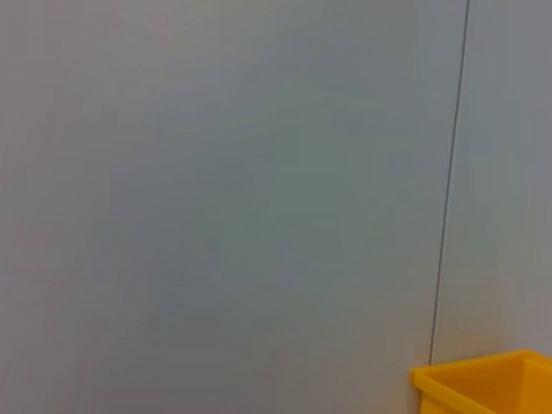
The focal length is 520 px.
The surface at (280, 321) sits 33.2 centimeters from the camera.
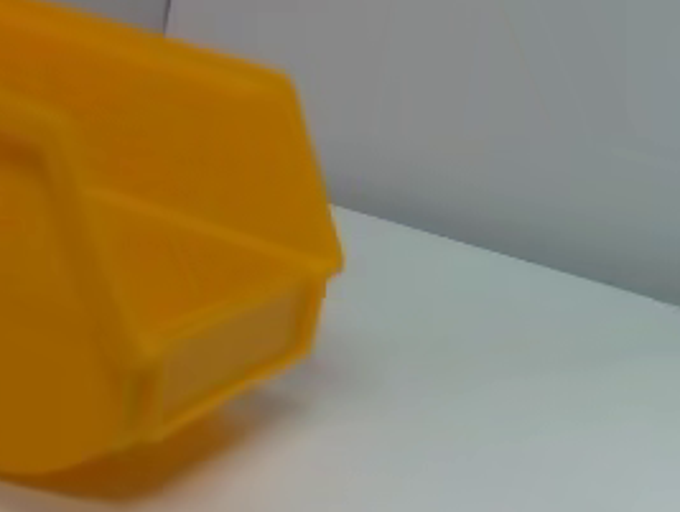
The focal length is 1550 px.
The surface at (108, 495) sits 48.5 centimeters from the camera.
